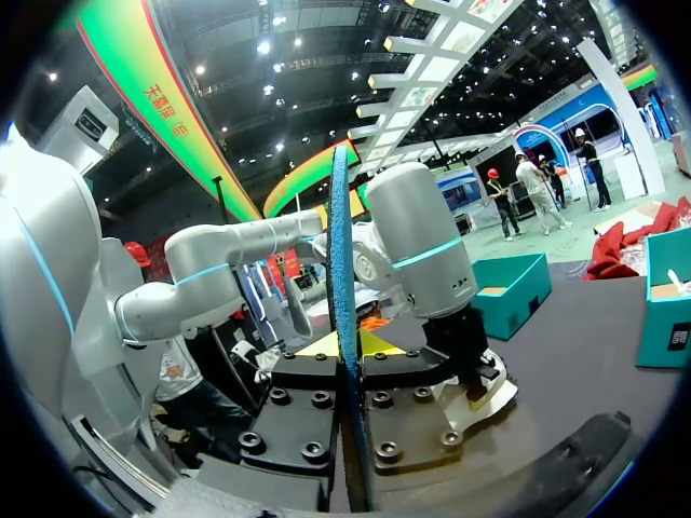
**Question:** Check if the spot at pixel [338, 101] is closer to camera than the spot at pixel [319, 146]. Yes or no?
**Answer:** Yes

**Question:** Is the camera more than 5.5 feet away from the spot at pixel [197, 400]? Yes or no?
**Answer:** No

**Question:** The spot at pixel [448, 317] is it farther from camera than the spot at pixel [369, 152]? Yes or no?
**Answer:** No

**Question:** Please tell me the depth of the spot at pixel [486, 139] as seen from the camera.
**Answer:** 24.6 feet

